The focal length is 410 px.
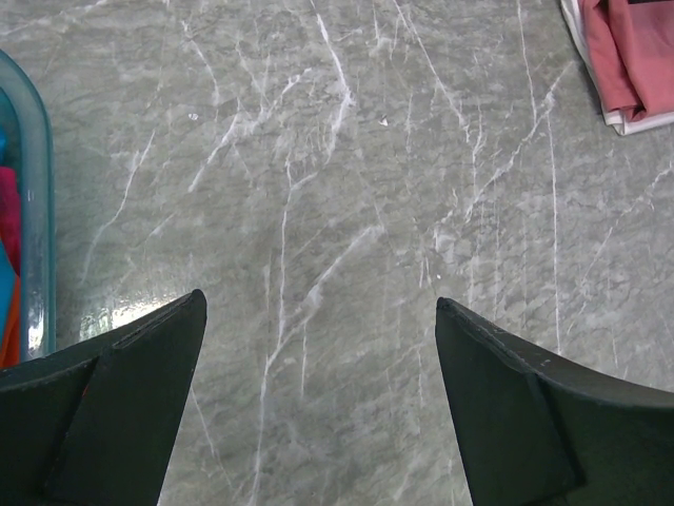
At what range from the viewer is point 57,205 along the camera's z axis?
29.5cm

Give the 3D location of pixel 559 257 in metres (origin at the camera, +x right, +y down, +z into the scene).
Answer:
(0.239, 0.002, 0.436)

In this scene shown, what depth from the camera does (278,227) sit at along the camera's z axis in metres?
0.34

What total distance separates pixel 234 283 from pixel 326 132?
0.537 ft

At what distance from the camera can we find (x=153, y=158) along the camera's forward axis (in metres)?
0.33

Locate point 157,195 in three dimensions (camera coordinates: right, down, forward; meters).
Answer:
(-0.139, -0.047, 0.319)

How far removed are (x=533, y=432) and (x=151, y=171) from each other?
0.32m

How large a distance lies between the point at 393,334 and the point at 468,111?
0.26 meters

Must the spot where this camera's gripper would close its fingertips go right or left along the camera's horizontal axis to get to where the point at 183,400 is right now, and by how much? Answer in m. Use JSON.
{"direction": "left", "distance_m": 0.041}

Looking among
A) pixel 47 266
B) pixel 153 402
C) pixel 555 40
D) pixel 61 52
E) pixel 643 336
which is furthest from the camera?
pixel 555 40

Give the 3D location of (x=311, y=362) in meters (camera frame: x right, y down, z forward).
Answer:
(-0.019, 0.084, 0.328)

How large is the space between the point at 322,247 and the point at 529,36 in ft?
1.29

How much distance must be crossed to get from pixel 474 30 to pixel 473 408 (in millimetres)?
492

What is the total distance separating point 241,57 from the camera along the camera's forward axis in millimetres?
371

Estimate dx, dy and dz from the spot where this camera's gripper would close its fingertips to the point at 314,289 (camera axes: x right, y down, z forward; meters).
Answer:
(-0.012, 0.010, 0.193)

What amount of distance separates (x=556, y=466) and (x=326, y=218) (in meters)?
0.30

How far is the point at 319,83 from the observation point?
1.281ft

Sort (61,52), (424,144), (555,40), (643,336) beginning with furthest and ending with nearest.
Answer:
(555,40), (643,336), (424,144), (61,52)

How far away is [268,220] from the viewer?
343 millimetres

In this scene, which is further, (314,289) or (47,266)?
(314,289)

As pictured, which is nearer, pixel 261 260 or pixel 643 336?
pixel 261 260

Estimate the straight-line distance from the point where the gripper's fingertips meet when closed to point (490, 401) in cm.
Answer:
7.0

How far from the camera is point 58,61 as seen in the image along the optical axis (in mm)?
319

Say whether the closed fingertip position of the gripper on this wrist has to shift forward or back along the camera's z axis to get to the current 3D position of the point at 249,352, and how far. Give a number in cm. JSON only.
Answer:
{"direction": "forward", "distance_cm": 16.5}

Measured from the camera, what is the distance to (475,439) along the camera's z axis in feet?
0.35

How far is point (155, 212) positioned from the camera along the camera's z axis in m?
0.32

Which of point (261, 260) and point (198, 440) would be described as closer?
point (198, 440)
